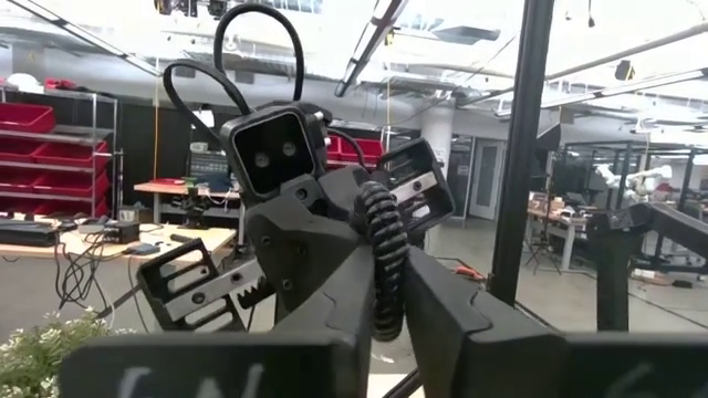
The side-to-side move that centers the gripper on the black spring keychain at column 381, row 260 is 0.3 cm to the left.
